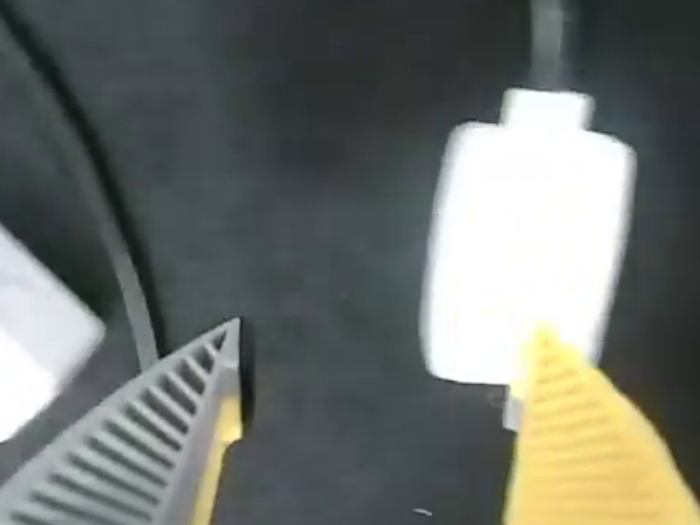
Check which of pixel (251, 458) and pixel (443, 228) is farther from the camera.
Pixel (251, 458).
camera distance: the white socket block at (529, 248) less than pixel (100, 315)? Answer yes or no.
Yes.
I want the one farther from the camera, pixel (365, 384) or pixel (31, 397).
Pixel (365, 384).
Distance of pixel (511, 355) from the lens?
Roughly 13.4 cm.
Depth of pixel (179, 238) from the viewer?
Roughly 15.1 cm.
